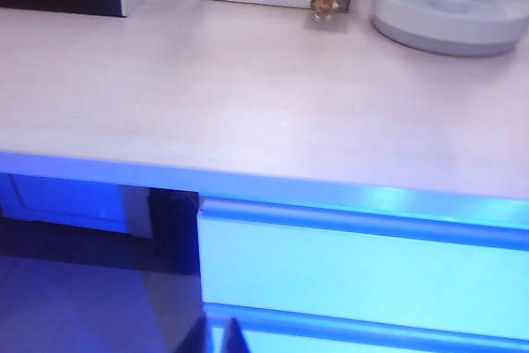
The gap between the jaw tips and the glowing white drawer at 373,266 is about 32.0cm.
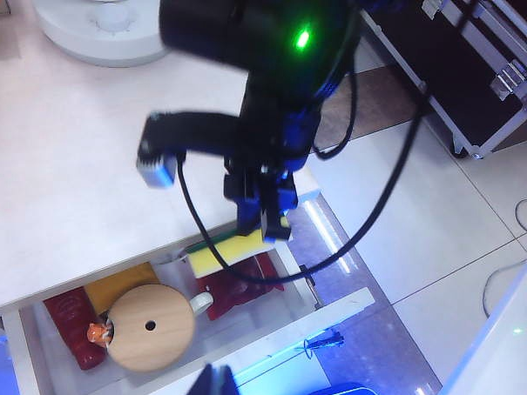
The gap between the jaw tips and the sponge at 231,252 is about 29.3cm.
